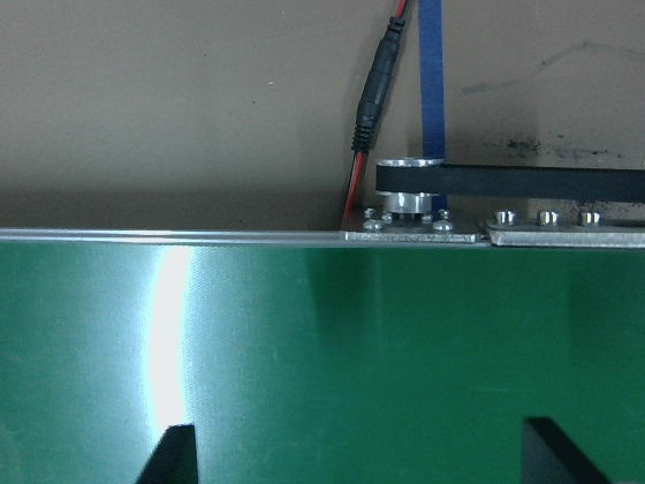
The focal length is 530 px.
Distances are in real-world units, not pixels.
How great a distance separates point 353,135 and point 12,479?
0.210 meters

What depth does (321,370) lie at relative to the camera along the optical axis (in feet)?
0.653

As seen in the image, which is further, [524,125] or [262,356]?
[524,125]

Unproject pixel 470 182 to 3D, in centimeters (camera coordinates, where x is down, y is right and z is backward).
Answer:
(-2.2, 5.4, -19.5)

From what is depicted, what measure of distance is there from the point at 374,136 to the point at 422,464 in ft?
0.458

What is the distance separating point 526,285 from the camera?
0.183 m

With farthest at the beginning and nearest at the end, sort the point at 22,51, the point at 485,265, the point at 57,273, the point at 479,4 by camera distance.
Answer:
the point at 22,51 → the point at 479,4 → the point at 57,273 → the point at 485,265

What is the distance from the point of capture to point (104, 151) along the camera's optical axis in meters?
0.260

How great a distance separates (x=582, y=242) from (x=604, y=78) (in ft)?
0.314

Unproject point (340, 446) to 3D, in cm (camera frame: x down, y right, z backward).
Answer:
(7.8, 0.7, -20.4)

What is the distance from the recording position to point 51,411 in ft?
0.710

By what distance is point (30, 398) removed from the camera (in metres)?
0.216

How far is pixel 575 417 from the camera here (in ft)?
0.627

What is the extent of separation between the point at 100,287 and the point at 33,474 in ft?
0.295

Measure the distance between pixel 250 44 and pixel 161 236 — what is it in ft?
0.336

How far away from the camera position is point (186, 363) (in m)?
0.205

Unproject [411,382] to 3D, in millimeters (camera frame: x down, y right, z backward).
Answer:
(51, 33, -196)

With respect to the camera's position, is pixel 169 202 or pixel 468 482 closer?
pixel 468 482

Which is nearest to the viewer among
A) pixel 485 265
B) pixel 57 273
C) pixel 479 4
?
pixel 485 265

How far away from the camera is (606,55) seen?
0.228 m

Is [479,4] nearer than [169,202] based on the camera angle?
Yes

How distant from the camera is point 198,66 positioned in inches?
9.74
